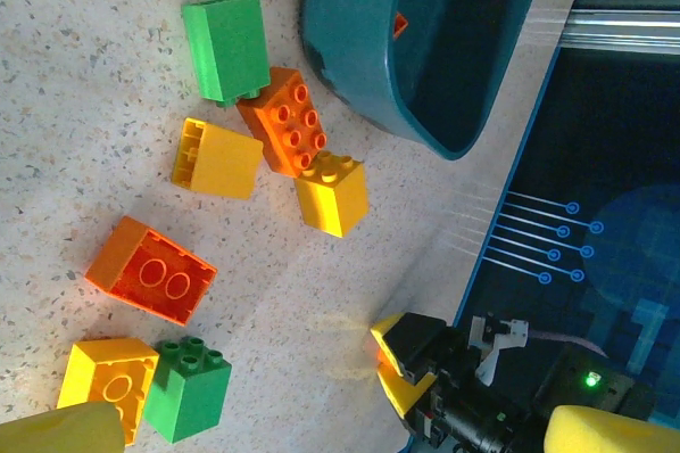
1. If this picture were projected onto a translucent screen, which side would the green lego at (224, 27) be on for someone watching from behind it: right or left?
right
2. After mirroring the image left-to-right, is the green lego at (224, 27) on the left or right side?
right
